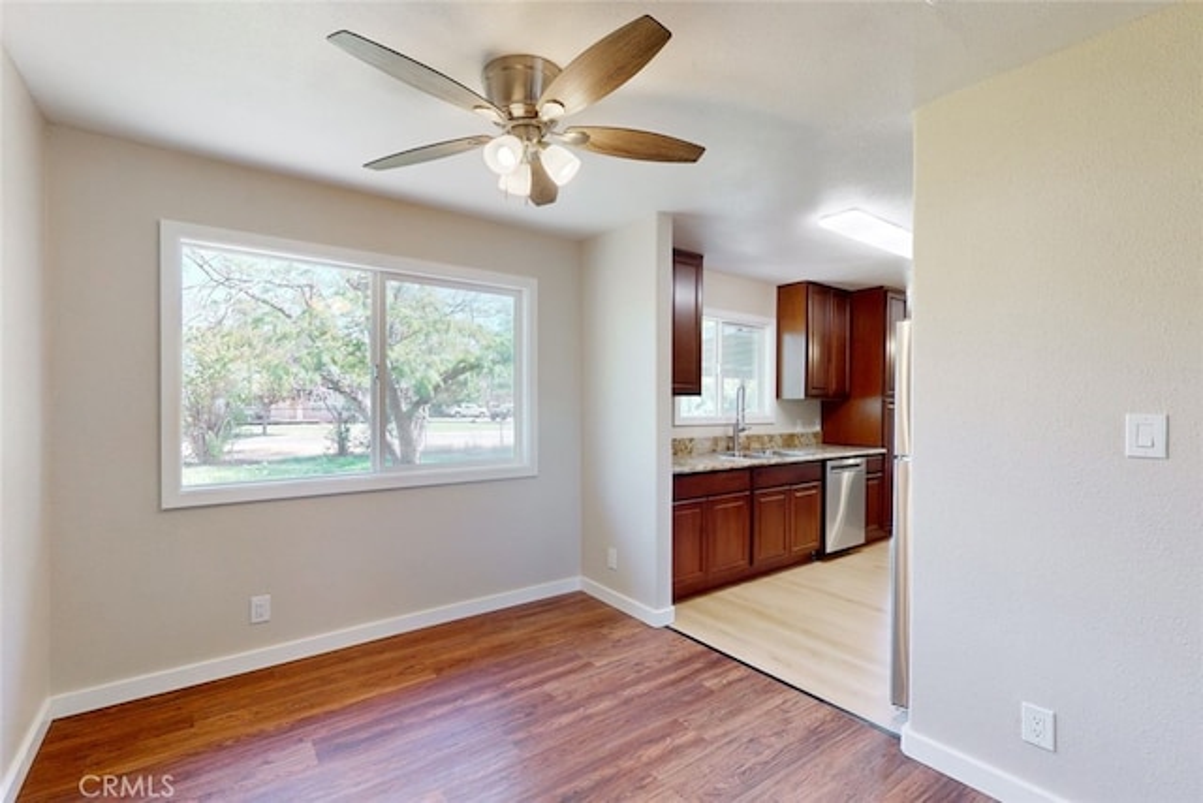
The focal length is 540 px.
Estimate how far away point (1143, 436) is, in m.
1.55
